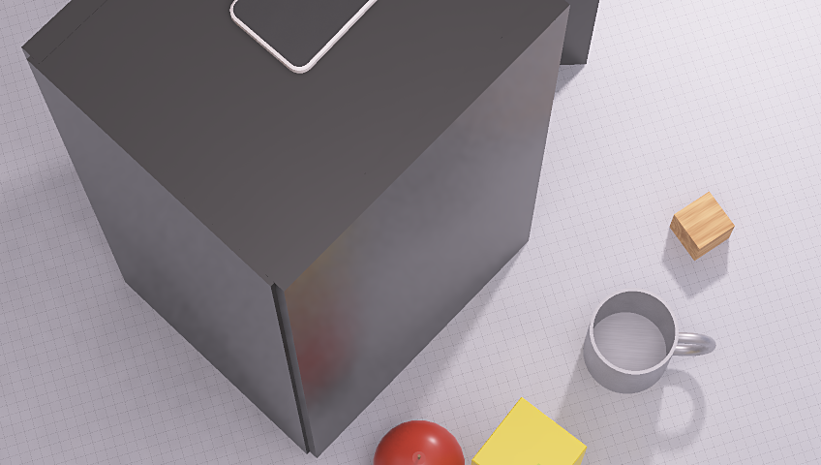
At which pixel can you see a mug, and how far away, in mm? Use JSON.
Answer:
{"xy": [636, 340], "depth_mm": 2088}

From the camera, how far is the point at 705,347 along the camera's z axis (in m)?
2.045

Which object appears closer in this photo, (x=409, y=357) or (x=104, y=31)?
(x=104, y=31)

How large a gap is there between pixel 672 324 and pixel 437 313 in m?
0.207

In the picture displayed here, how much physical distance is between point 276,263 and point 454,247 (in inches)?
14.36

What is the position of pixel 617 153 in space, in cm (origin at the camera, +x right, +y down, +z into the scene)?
(19.1, -7.3, 214.3)

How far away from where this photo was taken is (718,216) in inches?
82.05

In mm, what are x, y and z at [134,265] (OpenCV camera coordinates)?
(-235, 28, 1969)

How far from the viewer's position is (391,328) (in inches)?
74.85

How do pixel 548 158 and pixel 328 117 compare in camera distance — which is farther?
pixel 548 158

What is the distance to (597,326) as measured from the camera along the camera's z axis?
2091 millimetres

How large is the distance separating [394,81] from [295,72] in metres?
0.067

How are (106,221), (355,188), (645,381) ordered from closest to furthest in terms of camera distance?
(355,188), (106,221), (645,381)

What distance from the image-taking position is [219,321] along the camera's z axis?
6.005 ft

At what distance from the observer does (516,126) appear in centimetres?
171.9

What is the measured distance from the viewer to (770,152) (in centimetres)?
214.3

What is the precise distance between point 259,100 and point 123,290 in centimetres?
59.0

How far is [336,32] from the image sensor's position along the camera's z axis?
155.9 centimetres
